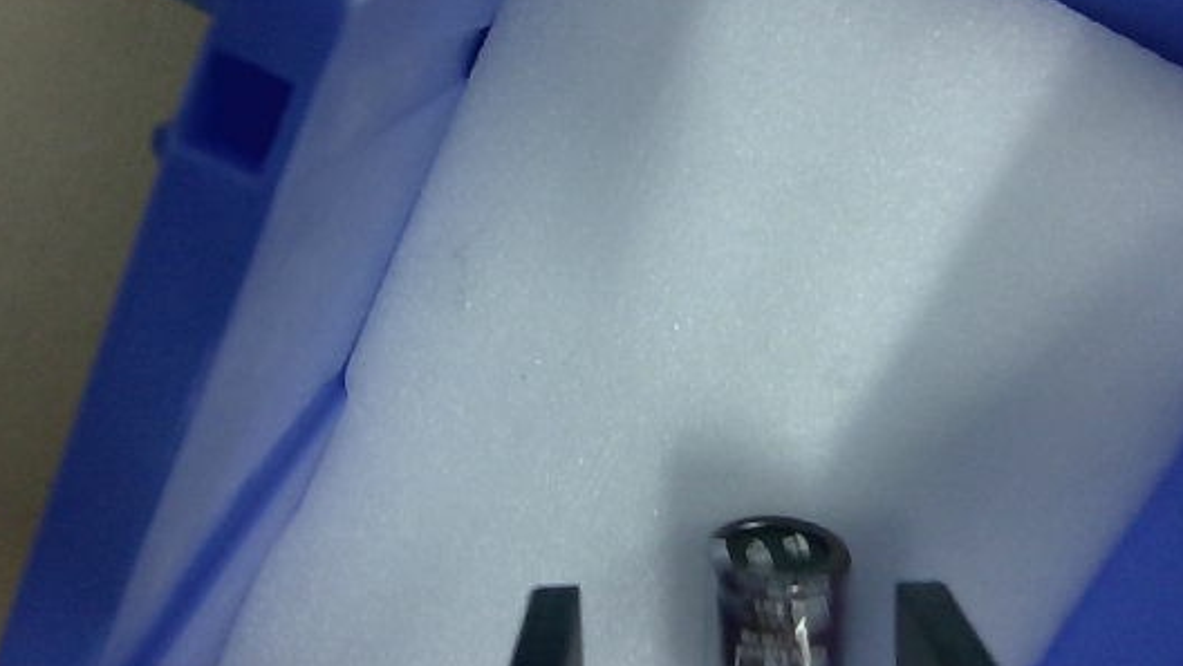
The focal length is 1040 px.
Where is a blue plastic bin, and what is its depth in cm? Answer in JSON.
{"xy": [294, 99], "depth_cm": 12.8}
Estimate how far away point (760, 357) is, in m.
0.24
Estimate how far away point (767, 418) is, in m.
0.24
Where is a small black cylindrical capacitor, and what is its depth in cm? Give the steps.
Position in the image: (778, 651)
Endpoints: (721, 655), (842, 656)
Apparent size = sqrt((842 - 721)**2 + (656 - 655)**2) = 121 px
Real size ~ 2.6 cm
Distance = focal length * real size / apparent size = 1040 * 2.6 / 121 = 22.3 cm
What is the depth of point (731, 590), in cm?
22.0
